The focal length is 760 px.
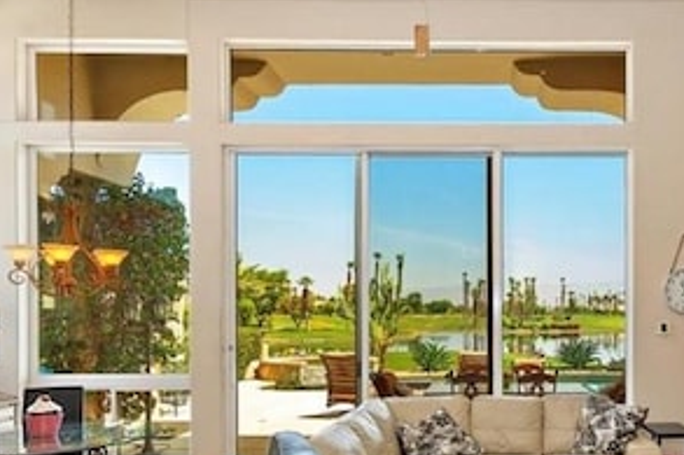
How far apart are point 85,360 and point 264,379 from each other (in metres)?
1.57

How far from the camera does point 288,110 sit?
6.94 meters

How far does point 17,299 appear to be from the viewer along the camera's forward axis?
7.12 m

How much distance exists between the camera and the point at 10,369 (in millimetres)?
7044

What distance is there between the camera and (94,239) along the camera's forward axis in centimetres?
724

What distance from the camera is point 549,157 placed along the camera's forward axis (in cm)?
656

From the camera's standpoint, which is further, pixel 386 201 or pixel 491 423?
pixel 386 201

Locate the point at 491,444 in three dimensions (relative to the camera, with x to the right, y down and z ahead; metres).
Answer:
(1.12, 1.63, 5.50)

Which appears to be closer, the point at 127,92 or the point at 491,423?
the point at 491,423

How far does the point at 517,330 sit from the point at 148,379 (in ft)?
10.6

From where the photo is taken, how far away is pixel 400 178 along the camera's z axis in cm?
677

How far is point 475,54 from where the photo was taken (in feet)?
22.1

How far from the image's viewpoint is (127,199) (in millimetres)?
7193

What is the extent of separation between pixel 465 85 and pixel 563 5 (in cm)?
107

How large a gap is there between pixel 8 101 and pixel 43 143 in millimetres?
459

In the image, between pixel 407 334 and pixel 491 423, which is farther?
pixel 407 334

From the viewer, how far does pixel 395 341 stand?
6653mm

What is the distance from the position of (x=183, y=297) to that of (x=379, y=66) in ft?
8.66

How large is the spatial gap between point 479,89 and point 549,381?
8.64ft

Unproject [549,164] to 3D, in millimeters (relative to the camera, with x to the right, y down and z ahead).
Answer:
(1834, -558, 6572)

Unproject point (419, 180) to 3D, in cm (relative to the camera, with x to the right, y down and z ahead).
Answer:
(70, -40, 675)
